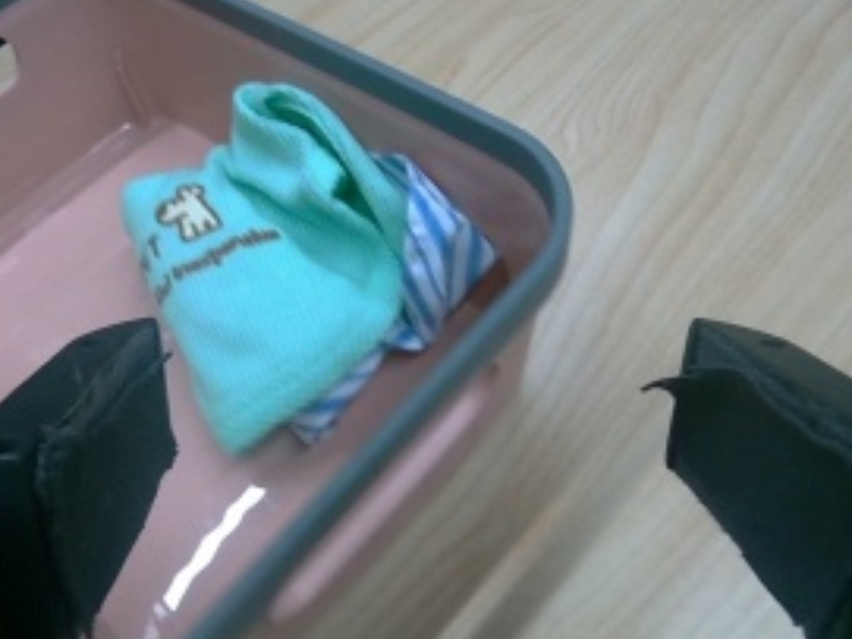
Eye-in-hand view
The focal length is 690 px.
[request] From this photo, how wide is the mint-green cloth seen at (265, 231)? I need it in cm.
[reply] 9.1 cm
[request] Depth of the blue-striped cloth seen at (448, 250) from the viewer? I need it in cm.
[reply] 23.0 cm
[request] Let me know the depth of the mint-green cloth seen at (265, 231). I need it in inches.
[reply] 9.8 in
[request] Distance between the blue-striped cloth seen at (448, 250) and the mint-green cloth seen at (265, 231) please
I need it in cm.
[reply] 6.7 cm
